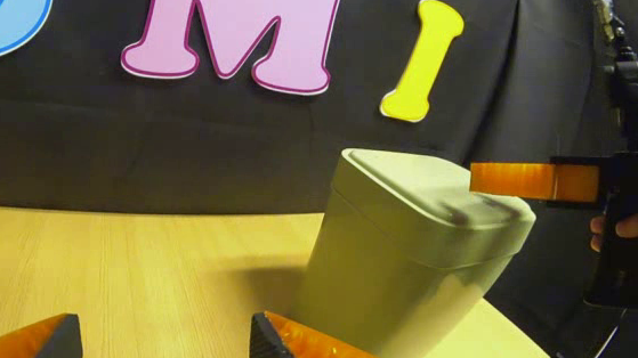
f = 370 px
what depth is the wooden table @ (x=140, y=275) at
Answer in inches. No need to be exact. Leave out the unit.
20
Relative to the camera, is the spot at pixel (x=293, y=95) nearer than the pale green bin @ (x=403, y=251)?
no
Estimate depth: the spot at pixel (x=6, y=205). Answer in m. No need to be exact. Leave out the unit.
0.49
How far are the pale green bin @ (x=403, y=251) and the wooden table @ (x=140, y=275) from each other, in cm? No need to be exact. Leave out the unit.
41
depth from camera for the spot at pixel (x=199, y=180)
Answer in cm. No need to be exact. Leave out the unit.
65
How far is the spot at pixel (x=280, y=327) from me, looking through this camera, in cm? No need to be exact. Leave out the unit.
14
